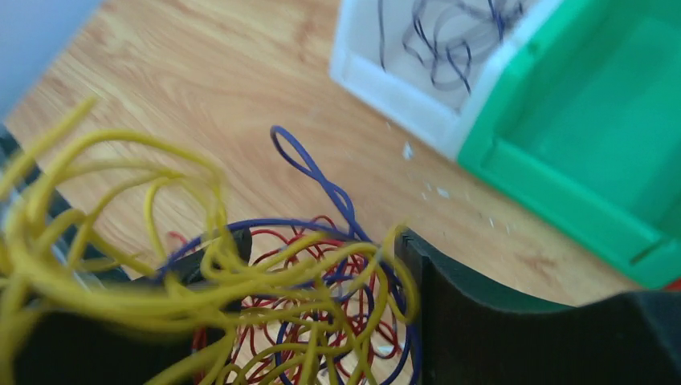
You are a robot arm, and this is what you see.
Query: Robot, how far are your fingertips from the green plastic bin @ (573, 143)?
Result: 19.0 centimeters.
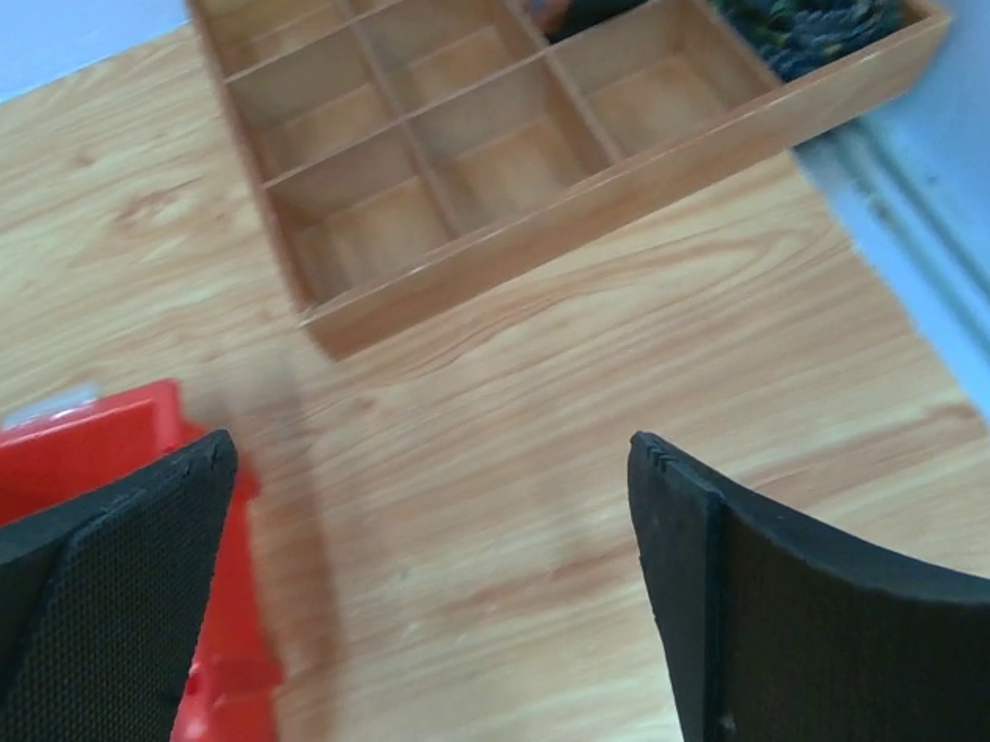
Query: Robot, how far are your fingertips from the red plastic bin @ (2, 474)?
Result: 25.8 centimeters.
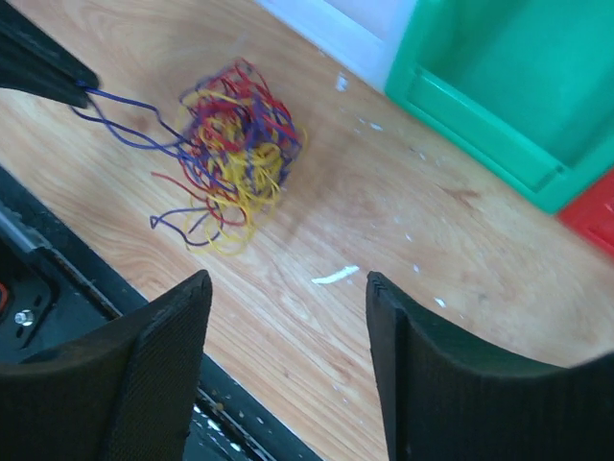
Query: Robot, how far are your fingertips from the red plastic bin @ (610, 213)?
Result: 16.6 centimeters.
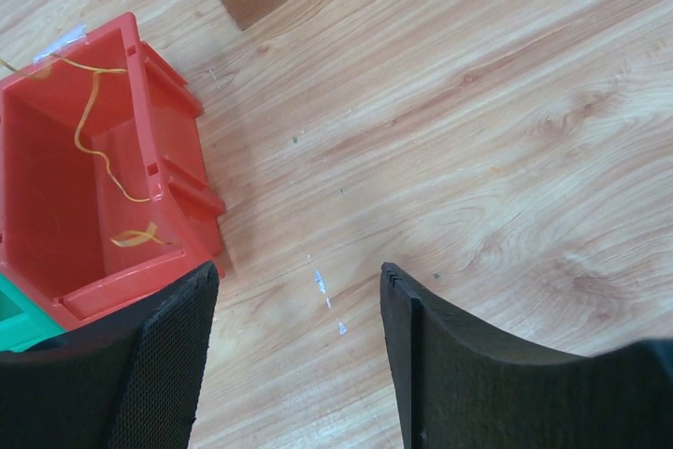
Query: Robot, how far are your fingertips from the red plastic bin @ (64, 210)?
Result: 23.0 centimeters.
